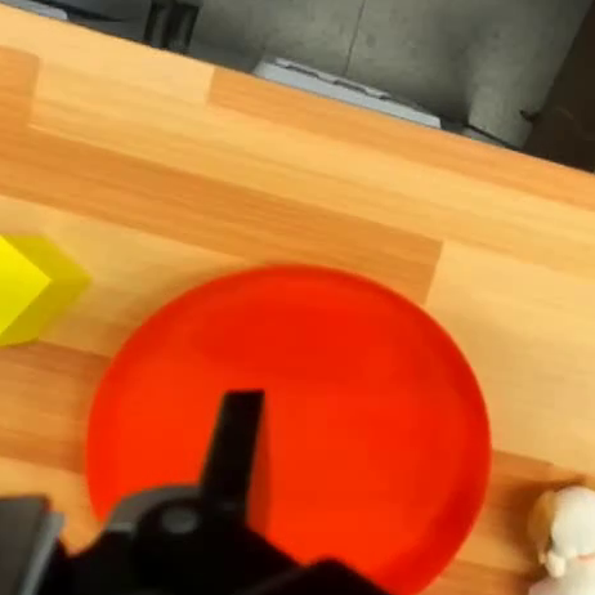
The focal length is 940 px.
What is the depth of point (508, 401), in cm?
45.2
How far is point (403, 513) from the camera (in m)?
0.461
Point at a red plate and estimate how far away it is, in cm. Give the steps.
Position in the image: (302, 332)
Edge pixels: (111, 365), (488, 466)
Size in pixels = sqrt((488 - 111)^2 + (466 - 365)^2) = 390 px
True size ≈ 18.1 cm
Depth = focal length * true size / size in pixels = 940 * 18.1 / 390 = 43.6 cm
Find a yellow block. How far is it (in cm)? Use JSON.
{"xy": [16, 287], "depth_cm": 37.7}
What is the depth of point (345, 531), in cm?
46.1
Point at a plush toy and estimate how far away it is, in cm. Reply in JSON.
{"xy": [577, 594], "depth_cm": 45.7}
